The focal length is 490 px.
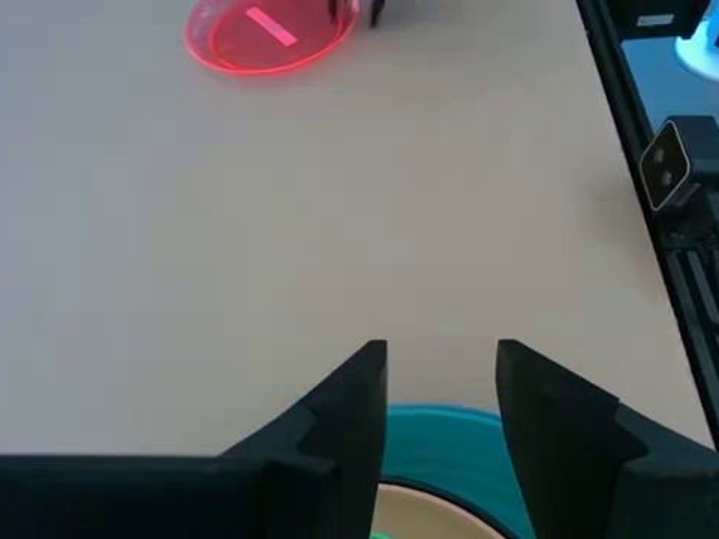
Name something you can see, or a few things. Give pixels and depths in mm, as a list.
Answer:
- black frame rail [701,322]: 273 mm

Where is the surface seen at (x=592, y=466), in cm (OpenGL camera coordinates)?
(3.1, -2.6, -6.2)

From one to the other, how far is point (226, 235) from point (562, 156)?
0.245 meters

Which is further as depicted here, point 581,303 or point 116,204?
point 116,204

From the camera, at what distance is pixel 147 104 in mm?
420

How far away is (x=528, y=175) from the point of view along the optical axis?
33.6 centimetres

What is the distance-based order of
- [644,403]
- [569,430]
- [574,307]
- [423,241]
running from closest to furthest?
[569,430]
[644,403]
[574,307]
[423,241]

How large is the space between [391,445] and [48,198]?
0.316 meters

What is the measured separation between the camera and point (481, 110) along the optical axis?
1.222ft

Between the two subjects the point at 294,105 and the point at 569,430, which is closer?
the point at 569,430

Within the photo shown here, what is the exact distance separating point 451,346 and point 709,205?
0.168 m

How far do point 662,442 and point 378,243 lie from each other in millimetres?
268

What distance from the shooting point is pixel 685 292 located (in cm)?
27.7

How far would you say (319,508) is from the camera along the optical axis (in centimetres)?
4.9

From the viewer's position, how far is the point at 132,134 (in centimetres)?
40.4

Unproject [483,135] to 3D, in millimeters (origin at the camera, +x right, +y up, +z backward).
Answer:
(93, 101, -359)

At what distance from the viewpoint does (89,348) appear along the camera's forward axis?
31.1 centimetres

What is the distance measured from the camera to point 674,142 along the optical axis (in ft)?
0.910
